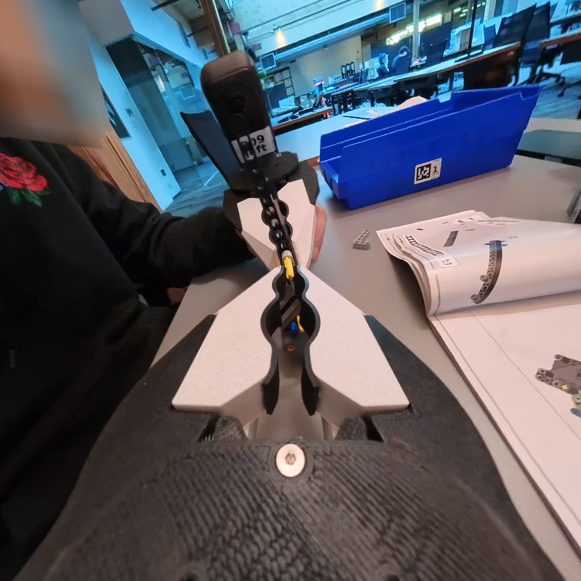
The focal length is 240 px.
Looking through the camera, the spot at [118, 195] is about 38.3 centimeters away.
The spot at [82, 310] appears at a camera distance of 26.9 centimeters.
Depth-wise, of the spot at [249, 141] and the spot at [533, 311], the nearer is the spot at [533, 311].
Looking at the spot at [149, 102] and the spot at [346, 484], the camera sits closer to the spot at [346, 484].
